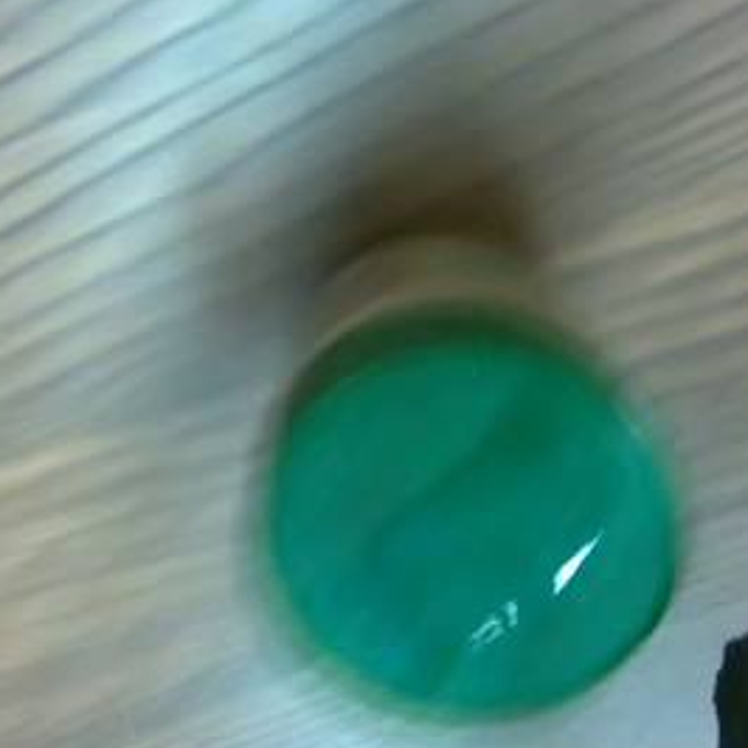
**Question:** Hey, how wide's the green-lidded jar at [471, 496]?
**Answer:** In reality, the green-lidded jar at [471, 496] is 0.062 meters wide.

